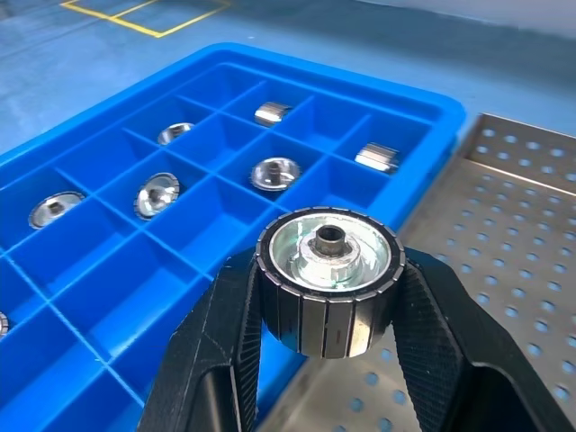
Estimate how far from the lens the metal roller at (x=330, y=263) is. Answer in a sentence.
The camera sees the metal roller at (x=330, y=263) at a depth of 8cm.
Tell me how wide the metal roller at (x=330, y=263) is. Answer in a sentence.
The width of the metal roller at (x=330, y=263) is 3cm.
